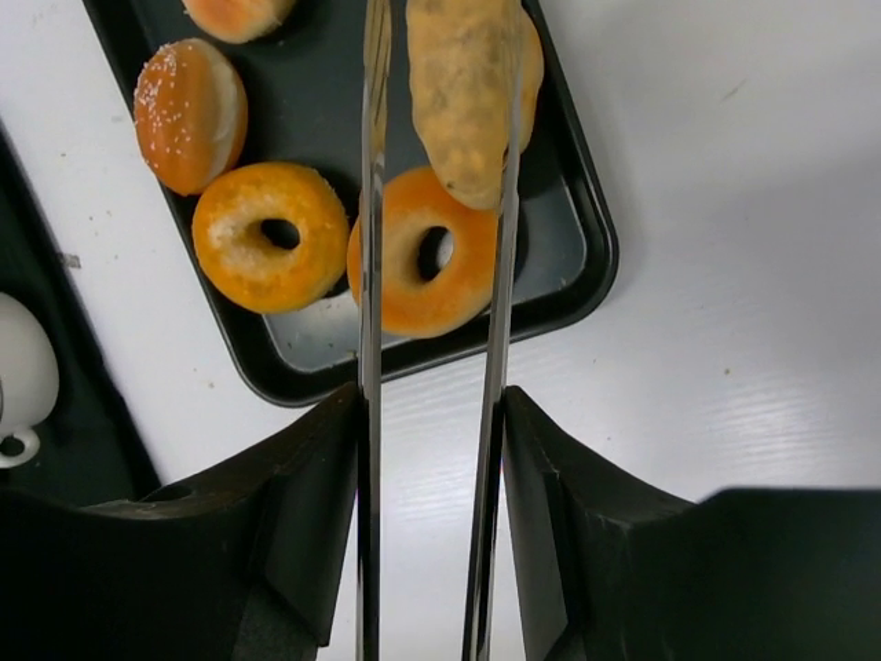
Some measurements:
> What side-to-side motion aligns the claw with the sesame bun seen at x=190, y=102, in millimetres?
For the sesame bun seen at x=190, y=102: 135 millimetres left.
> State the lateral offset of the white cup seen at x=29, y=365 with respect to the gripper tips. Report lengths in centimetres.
It's 29.1 centimetres left.
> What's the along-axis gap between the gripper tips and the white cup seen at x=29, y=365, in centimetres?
About 13.6 centimetres along the axis.
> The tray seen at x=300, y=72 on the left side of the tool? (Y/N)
Y
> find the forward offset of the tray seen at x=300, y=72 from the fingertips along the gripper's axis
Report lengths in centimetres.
23.0 centimetres.
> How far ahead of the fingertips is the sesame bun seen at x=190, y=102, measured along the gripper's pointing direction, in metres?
0.192 metres along the approach axis.
